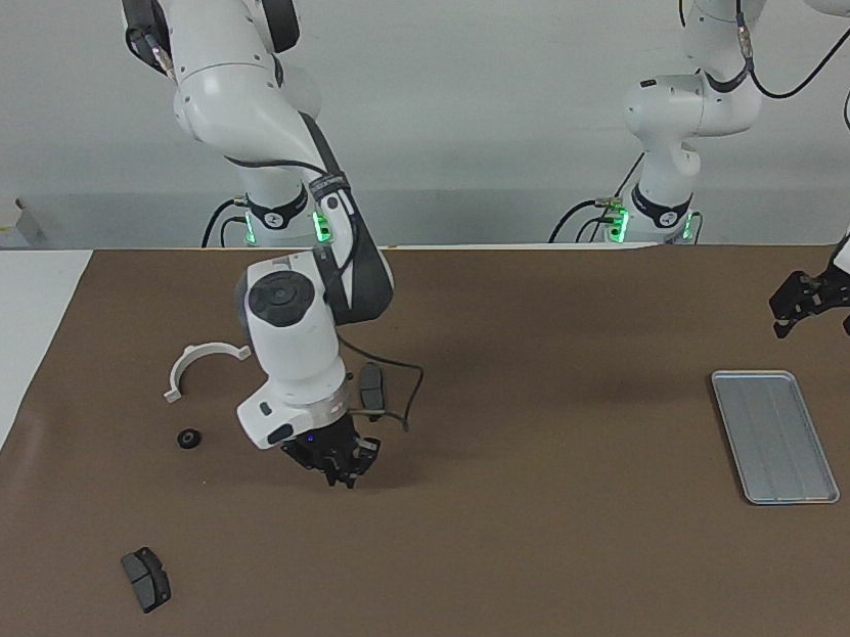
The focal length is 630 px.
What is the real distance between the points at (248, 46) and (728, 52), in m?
0.751
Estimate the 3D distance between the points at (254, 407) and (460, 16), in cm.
118.7
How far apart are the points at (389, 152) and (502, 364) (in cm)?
96.9
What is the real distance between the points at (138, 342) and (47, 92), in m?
0.962
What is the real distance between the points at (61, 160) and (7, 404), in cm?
104.3
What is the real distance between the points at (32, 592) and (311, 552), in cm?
36.9
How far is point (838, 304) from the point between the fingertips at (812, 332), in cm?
8.7
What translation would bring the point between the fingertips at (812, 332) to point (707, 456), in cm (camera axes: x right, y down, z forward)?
-6.1, 18.3, 19.4
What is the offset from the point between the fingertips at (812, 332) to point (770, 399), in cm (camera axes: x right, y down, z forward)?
6.7, 9.6, 25.5
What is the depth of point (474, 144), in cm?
177.5
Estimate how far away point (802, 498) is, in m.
0.944
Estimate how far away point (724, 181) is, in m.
1.922
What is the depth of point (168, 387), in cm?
103.1
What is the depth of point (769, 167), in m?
1.874
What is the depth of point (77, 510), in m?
0.913
